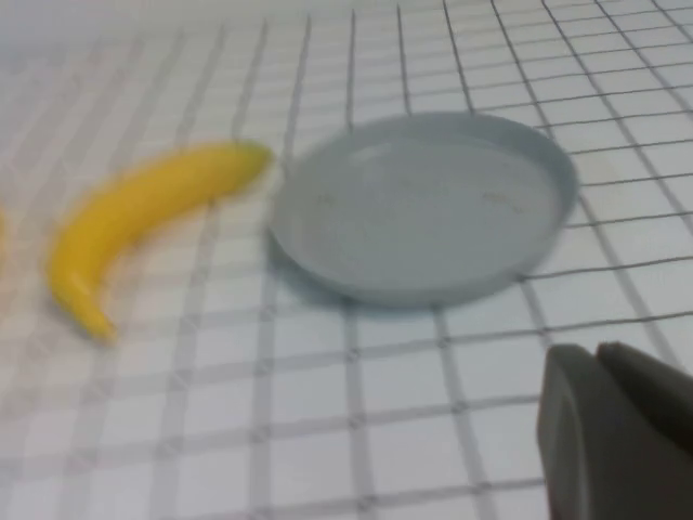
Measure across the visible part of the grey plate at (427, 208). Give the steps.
True span ≈ 18.8 cm
Opposite edges: (270, 224), (577, 194)
Span in pixels = √((577 - 270)² + (224 - 194)²) = 308 px
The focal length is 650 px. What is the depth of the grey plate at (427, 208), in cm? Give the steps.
Distance = focal length · true span / span in pixels = 650 · 18.8 / 308 = 39.7 cm
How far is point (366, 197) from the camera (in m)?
0.444
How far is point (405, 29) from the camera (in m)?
0.683
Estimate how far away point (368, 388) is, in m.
0.327
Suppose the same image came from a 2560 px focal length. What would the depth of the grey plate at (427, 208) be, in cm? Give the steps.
Distance = focal length · true span / span in pixels = 2560 · 18.8 / 308 = 156.3 cm
